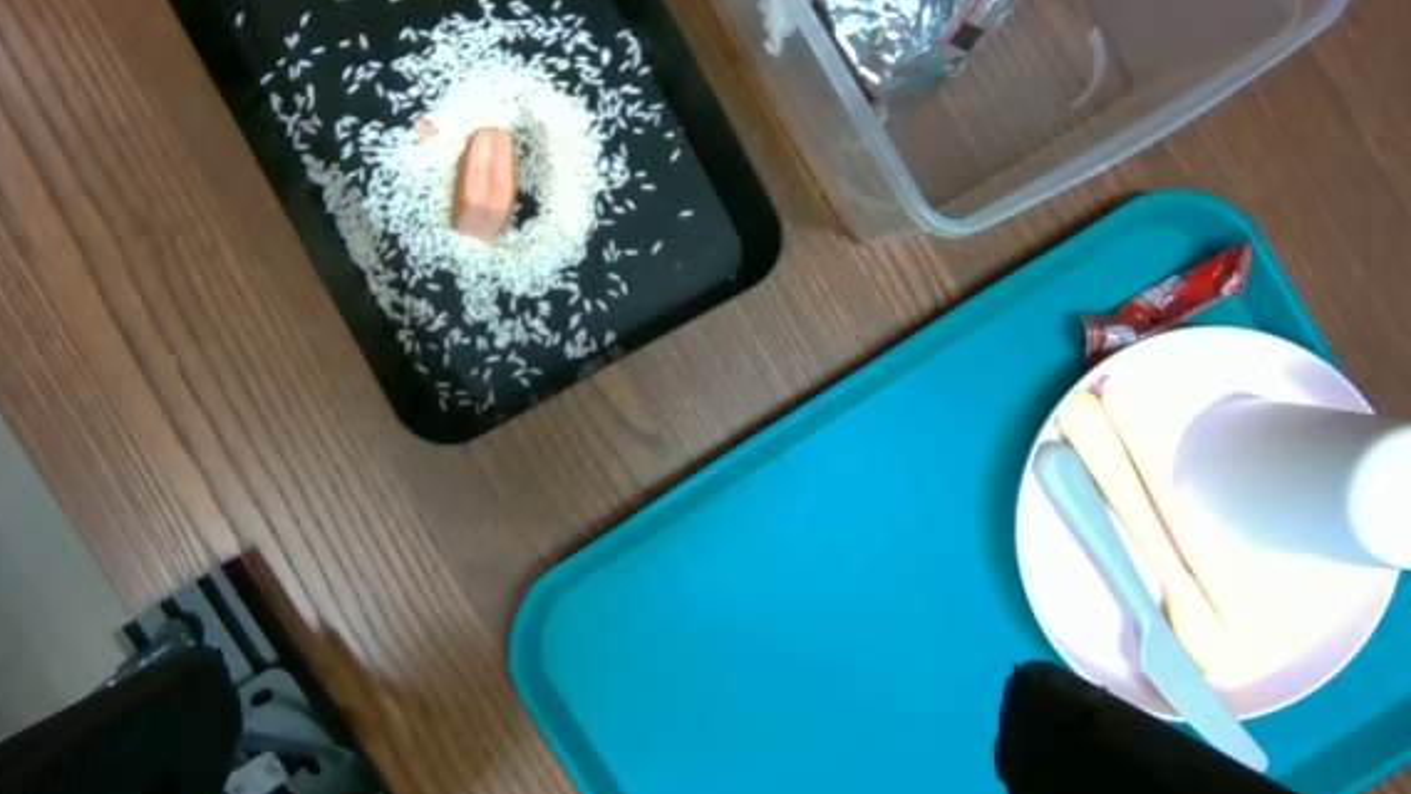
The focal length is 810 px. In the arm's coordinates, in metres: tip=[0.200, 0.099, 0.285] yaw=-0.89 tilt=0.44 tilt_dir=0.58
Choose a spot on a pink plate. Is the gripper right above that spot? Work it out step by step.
Pink plate: at (1315, 604)
Where the gripper would land: (588, 464)
Gap right in the picture ≈ 0.350 m
Gap up in the picture ≈ -0.065 m
Picture right, in the arm's axes = (cos(yaw), sin(yaw)) = (cos(-0.89), sin(-0.89)) = (0.629, -0.777)
Picture up, in the arm's axes = (-sin(yaw), cos(yaw)) = (0.777, 0.629)
Move = gap right × picture right + gap up × picture up = 0.350 × (0.629, -0.777) + (-0.065) × (0.777, 0.629) = (0.170, -0.313) m
Goal = tip + move = (0.200, 0.099) + (0.170, -0.313) = (0.370, -0.214) m
Distance to move = √(0.170² + (-0.313)²) = 0.356 m
Lined up (within 0.02 m)? 0.356 ≥ 0.02, so no
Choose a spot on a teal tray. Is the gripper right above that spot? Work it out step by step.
Teal tray: at (769, 648)
Where the gripper would land: (588, 464)
Gap right in the picture ≈ 0.088 m
Gap up in the picture ≈ -0.089 m
Picture right, in the arm's axes = (cos(yaw), sin(yaw)) = (cos(-0.89), sin(-0.89)) = (0.629, -0.777)
Picture up, in the arm's axes = (-sin(yaw), cos(yaw)) = (0.777, 0.629)
Move = gap right × picture right + gap up × picture up = 0.088 × (0.629, -0.777) + (-0.089) × (0.777, 0.629) = (-0.014, -0.124) m
Goal = tip + move = (0.200, 0.099) + (-0.014, -0.124) = (0.186, -0.025) m
Distance to move = √((-0.014)² + (-0.124)²) = 0.125 m
Lined up (within 0.02 m)? 0.125 ≥ 0.02, so no
